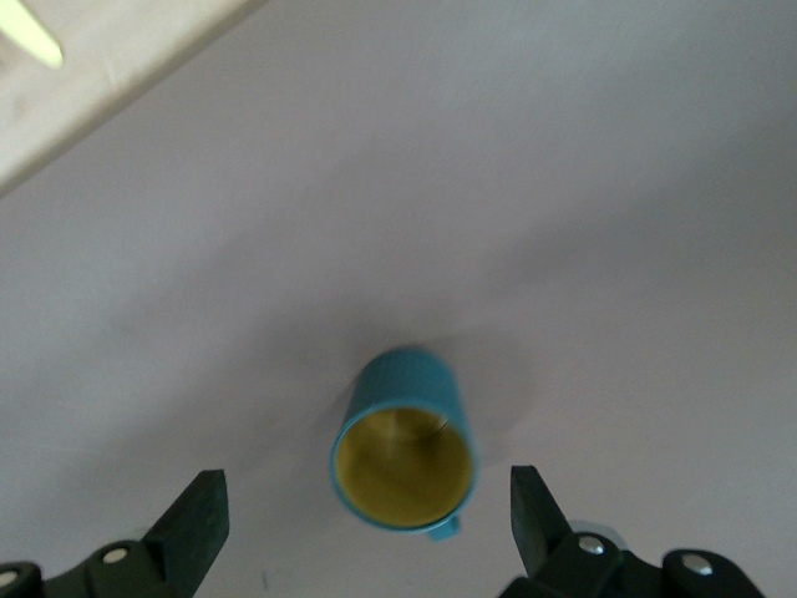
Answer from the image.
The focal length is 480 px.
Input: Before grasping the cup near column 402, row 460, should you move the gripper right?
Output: yep
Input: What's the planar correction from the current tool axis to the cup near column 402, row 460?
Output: right 1.3 cm, then down 6.3 cm
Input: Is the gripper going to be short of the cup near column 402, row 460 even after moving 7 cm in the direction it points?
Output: yep
